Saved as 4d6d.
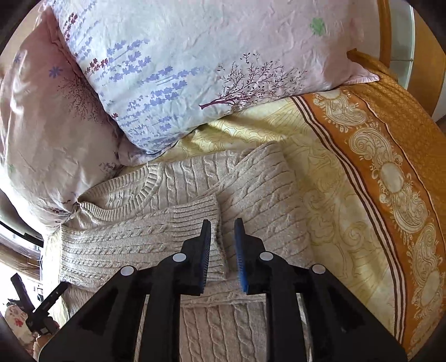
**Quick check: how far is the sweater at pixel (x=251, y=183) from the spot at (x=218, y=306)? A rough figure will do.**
5 inches

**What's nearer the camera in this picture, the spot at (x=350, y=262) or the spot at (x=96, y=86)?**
the spot at (x=350, y=262)

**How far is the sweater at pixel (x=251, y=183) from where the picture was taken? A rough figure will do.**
6 inches

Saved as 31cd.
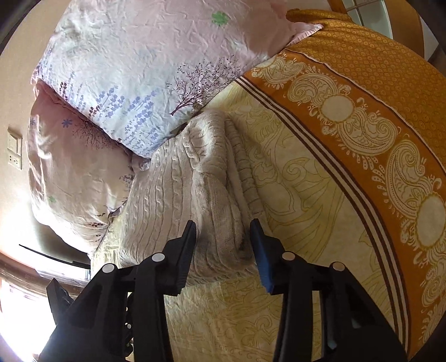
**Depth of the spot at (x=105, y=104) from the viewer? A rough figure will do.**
8 inches

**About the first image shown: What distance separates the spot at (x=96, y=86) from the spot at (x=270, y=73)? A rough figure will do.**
9 inches

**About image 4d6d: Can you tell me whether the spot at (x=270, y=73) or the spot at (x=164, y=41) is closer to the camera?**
the spot at (x=164, y=41)

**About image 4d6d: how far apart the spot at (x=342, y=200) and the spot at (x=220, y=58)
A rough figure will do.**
7 inches

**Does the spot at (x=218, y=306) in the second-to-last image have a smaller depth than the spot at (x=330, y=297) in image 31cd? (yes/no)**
no

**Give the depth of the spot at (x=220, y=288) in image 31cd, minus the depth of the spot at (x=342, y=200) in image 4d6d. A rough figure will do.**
1 inch

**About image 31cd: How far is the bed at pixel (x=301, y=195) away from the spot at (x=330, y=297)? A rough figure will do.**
4 inches

